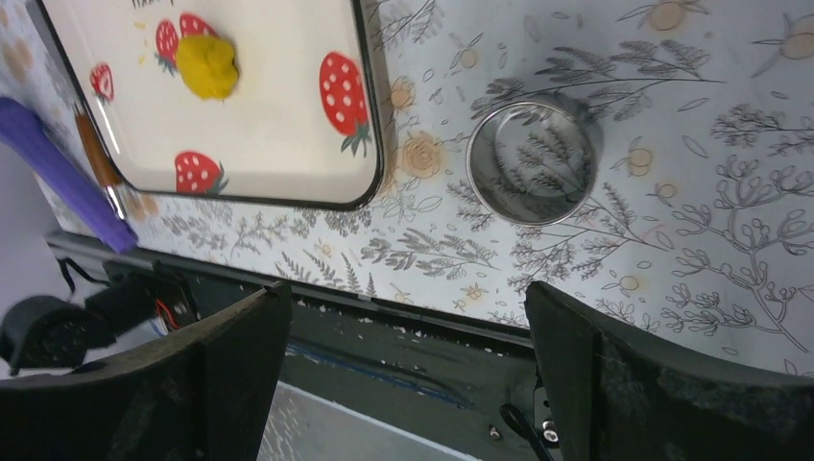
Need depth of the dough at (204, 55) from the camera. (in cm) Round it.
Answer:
It's 28 cm away.
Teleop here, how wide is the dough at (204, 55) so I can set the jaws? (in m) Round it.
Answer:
I'd put it at 0.04 m.
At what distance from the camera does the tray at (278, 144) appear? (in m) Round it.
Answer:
It's about 0.31 m away.
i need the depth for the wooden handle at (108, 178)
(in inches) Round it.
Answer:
I'd estimate 17 in.
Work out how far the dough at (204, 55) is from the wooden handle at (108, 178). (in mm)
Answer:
About 251 mm, straight-line.
